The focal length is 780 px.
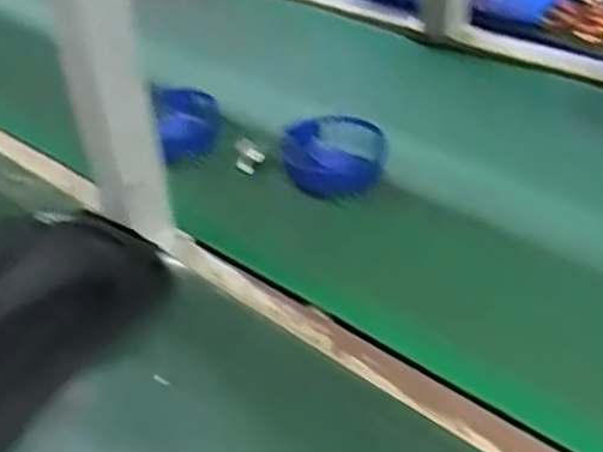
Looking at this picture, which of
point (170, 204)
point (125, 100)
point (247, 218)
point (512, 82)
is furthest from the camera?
point (512, 82)

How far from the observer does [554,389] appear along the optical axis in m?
0.801

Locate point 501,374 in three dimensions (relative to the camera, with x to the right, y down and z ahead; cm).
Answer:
(20.2, 15.0, 79.9)

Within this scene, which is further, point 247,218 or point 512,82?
point 512,82

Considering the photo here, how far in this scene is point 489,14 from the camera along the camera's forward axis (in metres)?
0.849

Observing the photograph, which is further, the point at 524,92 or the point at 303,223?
the point at 524,92

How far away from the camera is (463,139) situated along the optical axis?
0.796m

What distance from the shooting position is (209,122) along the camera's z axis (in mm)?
721

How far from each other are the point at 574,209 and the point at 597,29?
0.196 meters

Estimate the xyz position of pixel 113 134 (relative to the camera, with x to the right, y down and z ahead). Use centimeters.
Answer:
(-13.3, -6.5, 54.5)

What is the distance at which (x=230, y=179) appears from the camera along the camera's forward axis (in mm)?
638

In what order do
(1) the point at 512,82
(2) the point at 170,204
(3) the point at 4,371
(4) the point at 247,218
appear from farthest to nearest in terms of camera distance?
(1) the point at 512,82, (4) the point at 247,218, (2) the point at 170,204, (3) the point at 4,371

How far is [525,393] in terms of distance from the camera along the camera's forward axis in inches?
31.44

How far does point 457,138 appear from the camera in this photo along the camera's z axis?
79.4 centimetres

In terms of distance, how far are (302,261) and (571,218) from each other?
296 millimetres

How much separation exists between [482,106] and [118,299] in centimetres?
43.3

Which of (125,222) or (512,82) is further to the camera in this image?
(512,82)

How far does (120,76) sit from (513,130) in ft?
1.423

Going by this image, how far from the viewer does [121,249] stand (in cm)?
54.3

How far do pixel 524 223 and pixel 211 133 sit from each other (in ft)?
1.121

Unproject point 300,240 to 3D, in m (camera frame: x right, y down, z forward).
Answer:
(-0.001, 0.013, 0.707)

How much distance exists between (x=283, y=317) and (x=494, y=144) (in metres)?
0.368

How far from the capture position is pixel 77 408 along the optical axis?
0.482 meters
